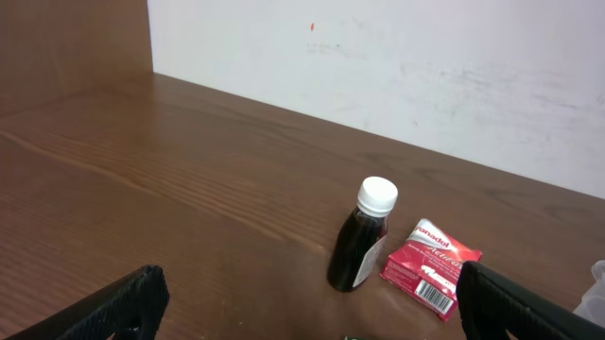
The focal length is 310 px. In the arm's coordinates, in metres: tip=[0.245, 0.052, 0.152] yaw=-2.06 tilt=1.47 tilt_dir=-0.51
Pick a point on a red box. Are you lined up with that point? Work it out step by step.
Red box: at (423, 267)
Where the gripper would land if lowered vertically: below the picture
Gap right in the picture ≈ 0.137 m
Gap up in the picture ≈ 0.132 m
Picture right, in the arm's axes = (cos(yaw), sin(yaw)) = (cos(-2.06), sin(-2.06)) = (-0.470, -0.883)
Picture up, in the arm's axes = (-sin(yaw), cos(yaw)) = (0.883, -0.470)
Move = gap right × picture right + gap up × picture up = 0.137 × (-0.470, -0.883) + 0.132 × (0.883, -0.470) = (0.052, -0.183) m
Target = tip + move = (0.245, 0.052) + (0.052, -0.183) = (0.297, -0.131) m
Length of the move = √(0.052² + (-0.183)²) = 0.190 m
Lined up (within 0.02 m)? 0.190 ≥ 0.02, so no
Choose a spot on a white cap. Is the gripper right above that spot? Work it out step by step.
White cap: at (376, 197)
Where the gripper would land if lowered vertically: below the picture
Gap right in the picture ≈ 0.067 m
Gap up in the picture ≈ 0.129 m
Picture right, in the arm's axes = (cos(yaw), sin(yaw)) = (cos(-2.06), sin(-2.06)) = (-0.470, -0.883)
Picture up, in the arm's axes = (-sin(yaw), cos(yaw)) = (0.883, -0.470)
Move = gap right × picture right + gap up × picture up = 0.067 × (-0.470, -0.883) + 0.129 × (0.883, -0.470) = (0.082, -0.120) m
Target = tip + move = (0.245, 0.052) + (0.082, -0.120) = (0.327, -0.068) m
Length of the move = √(0.082² + (-0.120)²) = 0.145 m
Lined up (within 0.02 m)? 0.145 ≥ 0.02, so no
